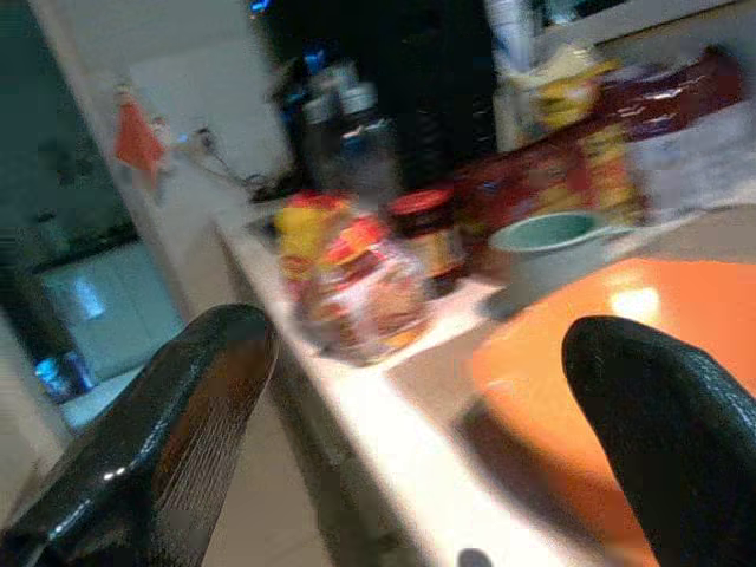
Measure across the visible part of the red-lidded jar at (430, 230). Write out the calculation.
Real size ≈ 11.2 cm
Opposite edges: (417, 191), (451, 291)
Size in the image = √((451 − 417)² + (291 − 191)²) = 106 px
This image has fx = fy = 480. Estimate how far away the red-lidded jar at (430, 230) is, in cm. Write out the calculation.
Depth = focal length × real size ÷ size in the image = 480 × 11.2 ÷ 106 = 50.7 cm
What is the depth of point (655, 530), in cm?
7.5
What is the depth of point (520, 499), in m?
0.249
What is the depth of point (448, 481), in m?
0.276
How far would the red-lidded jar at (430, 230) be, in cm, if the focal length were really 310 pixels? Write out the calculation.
Depth = focal length × real size ÷ size in the image = 310 × 11.2 ÷ 106 = 32.8 cm
